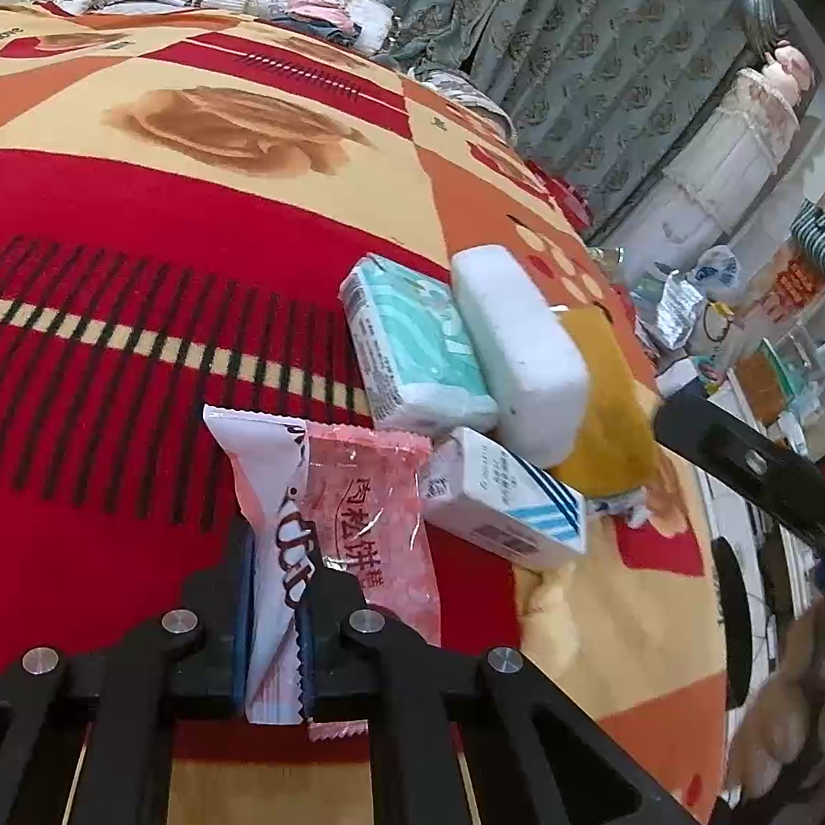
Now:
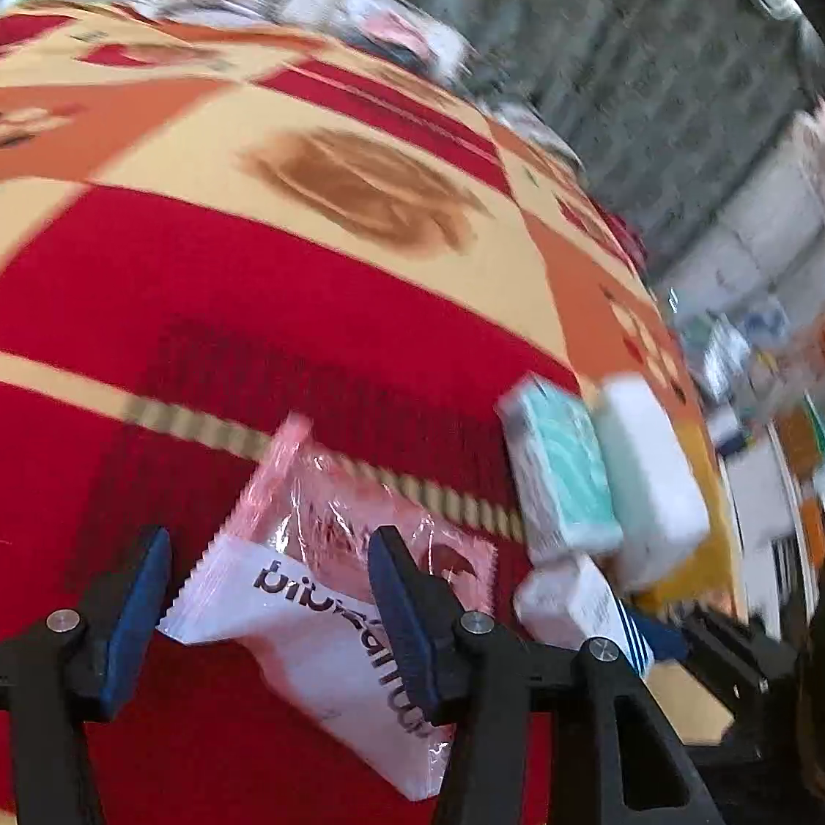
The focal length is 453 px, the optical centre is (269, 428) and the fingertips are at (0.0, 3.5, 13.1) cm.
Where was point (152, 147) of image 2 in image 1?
[29, 116]
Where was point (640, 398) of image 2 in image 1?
[496, 264]
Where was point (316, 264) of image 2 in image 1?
[149, 185]
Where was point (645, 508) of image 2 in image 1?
[504, 367]
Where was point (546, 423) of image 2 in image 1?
[380, 289]
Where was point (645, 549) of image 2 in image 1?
[512, 412]
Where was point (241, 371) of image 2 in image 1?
[63, 269]
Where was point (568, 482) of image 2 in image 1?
[408, 344]
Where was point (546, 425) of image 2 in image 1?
[379, 291]
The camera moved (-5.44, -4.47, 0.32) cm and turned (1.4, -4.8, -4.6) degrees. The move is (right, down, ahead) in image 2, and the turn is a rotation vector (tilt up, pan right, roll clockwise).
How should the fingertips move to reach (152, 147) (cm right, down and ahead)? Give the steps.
Same point in image 1: (29, 116)
Lens distortion: too large to triangulate
Depth: about 23.4 cm
Right of the camera: about -7.3 cm
Down from the camera: about -17.4 cm
From the fingertips = (right, down, depth) - fingertips = (-7.3, -17.4, 23.4) - (0.0, 3.5, 13.1) = (-7.3, -20.9, 10.3) cm
Between the fingers? no
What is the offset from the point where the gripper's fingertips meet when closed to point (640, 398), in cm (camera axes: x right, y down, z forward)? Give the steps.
Same point in image 1: (496, 264)
Lens distortion: too large to triangulate
Depth: about 15.7 cm
Right of the camera: about 17.2 cm
Down from the camera: about -1.4 cm
From the fingertips = (right, down, depth) - fingertips = (17.2, -1.4, 15.7) - (0.0, 3.5, 13.1) = (17.2, -4.9, 2.6) cm
Between the fingers? no
